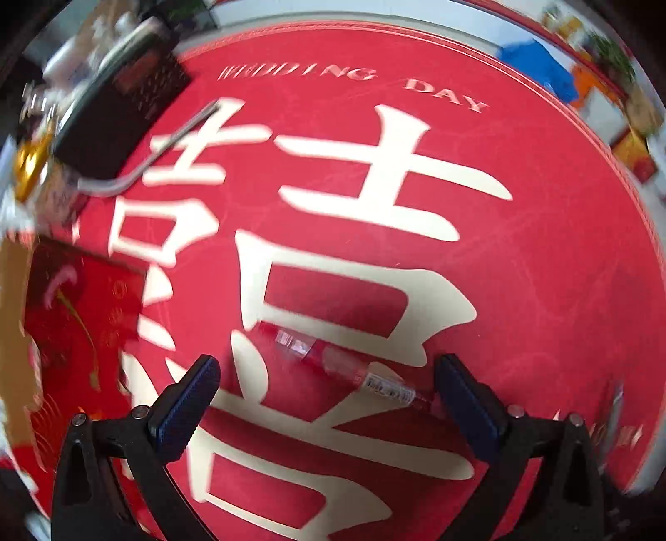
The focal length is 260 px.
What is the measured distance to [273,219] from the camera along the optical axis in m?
0.146

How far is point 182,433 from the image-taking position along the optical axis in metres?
0.069

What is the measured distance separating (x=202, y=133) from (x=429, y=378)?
0.798 feet

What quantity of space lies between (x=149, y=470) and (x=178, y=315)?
0.399 ft

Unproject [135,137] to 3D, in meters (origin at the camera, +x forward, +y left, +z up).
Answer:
(0.179, 0.202, 0.154)

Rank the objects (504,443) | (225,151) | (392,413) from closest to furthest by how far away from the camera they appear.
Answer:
1. (504,443)
2. (392,413)
3. (225,151)

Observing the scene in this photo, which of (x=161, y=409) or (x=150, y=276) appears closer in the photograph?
(x=161, y=409)

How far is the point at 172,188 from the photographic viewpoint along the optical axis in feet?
0.539

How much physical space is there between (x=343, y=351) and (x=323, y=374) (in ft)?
0.052

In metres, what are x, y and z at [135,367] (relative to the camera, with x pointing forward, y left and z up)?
(0.141, 0.140, -0.061)

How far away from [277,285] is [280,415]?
0.071 metres

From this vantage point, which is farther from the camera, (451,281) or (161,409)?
(451,281)

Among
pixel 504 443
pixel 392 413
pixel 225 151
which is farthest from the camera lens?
pixel 225 151

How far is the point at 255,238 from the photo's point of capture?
0.477 ft

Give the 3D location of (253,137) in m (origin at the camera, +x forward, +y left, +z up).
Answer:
(0.163, 0.055, 0.108)

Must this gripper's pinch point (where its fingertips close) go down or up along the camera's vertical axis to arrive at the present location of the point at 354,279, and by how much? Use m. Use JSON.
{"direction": "up", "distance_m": 0.037}

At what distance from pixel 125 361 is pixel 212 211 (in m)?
0.131

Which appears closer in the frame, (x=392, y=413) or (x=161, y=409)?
(x=161, y=409)

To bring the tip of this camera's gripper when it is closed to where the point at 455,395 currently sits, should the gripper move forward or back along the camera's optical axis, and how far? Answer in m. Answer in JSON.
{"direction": "back", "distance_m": 0.041}

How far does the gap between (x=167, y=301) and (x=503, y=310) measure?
20.5cm

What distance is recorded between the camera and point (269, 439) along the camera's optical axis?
12.2cm

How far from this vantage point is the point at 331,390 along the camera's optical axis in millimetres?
123

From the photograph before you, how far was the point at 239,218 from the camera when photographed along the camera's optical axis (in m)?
0.150

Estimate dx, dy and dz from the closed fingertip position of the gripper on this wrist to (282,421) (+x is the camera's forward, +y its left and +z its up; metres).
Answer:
(-0.007, 0.024, -0.040)

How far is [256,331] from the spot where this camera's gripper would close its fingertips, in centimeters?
4.0

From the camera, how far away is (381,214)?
13.7 centimetres

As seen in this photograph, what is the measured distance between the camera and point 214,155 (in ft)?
0.542
